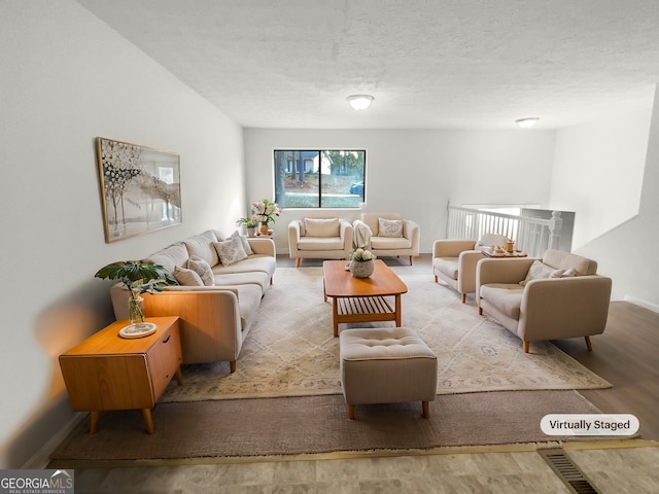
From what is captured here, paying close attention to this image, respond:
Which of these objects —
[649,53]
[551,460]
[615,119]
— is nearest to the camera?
[551,460]

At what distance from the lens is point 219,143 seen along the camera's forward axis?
17.5ft

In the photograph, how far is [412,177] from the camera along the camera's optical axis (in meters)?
7.16

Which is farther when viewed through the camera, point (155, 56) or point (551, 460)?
point (155, 56)

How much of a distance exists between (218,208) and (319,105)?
2.13 m

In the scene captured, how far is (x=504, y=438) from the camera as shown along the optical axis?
2.05 m

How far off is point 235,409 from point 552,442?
1.95m

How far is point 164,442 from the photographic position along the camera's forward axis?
2.04 m

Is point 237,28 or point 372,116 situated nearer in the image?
point 237,28

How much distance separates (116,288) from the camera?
243 cm

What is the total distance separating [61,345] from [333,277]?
238 centimetres

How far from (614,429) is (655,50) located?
9.66 ft

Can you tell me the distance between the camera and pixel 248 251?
4.85m

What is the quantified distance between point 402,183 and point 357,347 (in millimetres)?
5403

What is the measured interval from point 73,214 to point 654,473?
358 centimetres

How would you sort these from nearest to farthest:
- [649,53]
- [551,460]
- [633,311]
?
[551,460]
[649,53]
[633,311]

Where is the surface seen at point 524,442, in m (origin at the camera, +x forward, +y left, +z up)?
(2.03, -1.13, -1.13)

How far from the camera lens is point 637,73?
343 cm

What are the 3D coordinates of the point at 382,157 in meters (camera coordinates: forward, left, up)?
(7.07, -1.07, 1.80)

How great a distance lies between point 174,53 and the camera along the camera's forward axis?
298cm

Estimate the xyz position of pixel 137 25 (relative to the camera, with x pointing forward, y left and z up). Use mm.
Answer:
(2475, 1355, 1565)

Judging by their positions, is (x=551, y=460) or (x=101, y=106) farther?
(x=101, y=106)

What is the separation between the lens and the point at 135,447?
200cm
